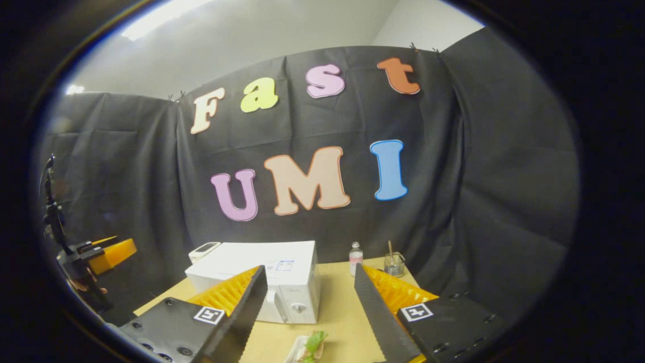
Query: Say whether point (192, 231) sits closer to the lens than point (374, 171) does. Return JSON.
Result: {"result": false}
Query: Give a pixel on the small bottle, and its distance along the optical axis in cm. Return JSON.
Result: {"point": [355, 256], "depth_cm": 71}
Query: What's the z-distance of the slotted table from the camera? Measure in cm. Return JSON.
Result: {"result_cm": null}
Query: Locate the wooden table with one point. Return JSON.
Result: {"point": [337, 312]}
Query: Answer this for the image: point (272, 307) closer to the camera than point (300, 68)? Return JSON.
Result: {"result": true}
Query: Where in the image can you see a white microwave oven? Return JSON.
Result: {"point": [290, 284]}
